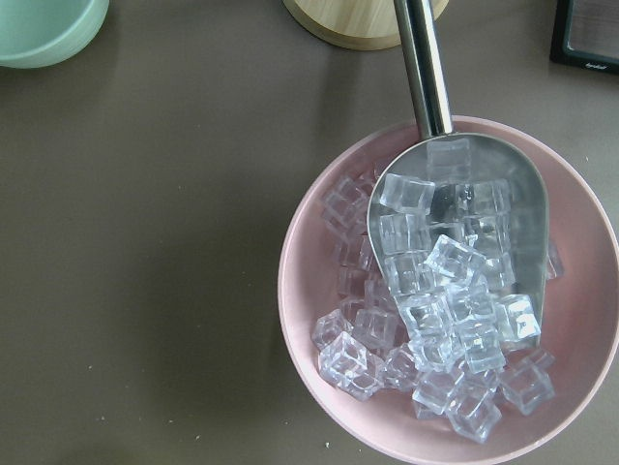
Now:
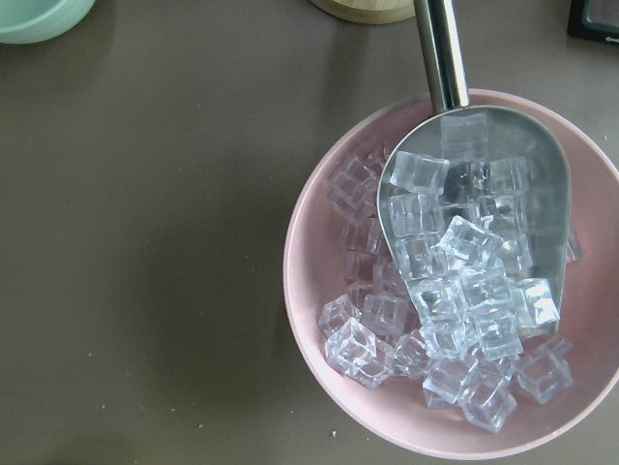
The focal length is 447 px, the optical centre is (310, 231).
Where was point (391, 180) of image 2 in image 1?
[380, 201]
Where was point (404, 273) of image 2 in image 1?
[393, 289]
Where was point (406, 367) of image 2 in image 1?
[396, 380]
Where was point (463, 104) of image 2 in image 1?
[447, 131]
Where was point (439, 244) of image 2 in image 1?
[426, 262]
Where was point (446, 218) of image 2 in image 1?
[432, 237]
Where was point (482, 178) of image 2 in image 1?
[466, 199]
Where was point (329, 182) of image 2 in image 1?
[322, 202]
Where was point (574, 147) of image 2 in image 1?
[553, 170]
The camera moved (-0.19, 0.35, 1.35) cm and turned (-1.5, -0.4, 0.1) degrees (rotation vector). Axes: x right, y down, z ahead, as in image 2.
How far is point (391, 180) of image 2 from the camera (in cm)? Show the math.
In image 1: (380, 201)
Lens distortion: small
Corrected for the turn = (380, 201) rotated by (1.5, 0.4, -0.1) degrees = (383, 189)
Parallax in y = 189 − 180 = 9 px, too small to triangulate
Depth by eye ≈ 25.2 cm
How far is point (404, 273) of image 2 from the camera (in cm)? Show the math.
In image 1: (393, 289)
Lens distortion: small
Corrected for the turn = (393, 289) rotated by (1.5, 0.4, -0.1) degrees = (396, 277)
Parallax in x = 396 − 404 = -8 px, too small to triangulate
Depth by eye ≈ 25.7 cm
